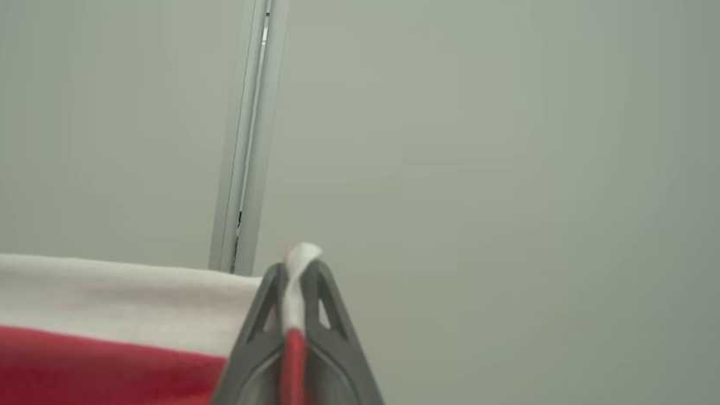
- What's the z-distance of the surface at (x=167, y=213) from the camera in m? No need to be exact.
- 0.65 m.
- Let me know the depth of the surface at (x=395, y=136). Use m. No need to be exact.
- 0.67 m.
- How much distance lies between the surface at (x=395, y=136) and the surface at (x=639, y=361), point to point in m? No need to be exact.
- 0.47 m.
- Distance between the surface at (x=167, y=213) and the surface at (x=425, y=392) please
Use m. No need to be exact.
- 0.48 m.
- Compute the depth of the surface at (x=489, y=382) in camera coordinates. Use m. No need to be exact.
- 0.63 m.
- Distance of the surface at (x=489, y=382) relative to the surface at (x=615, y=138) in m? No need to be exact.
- 0.39 m.
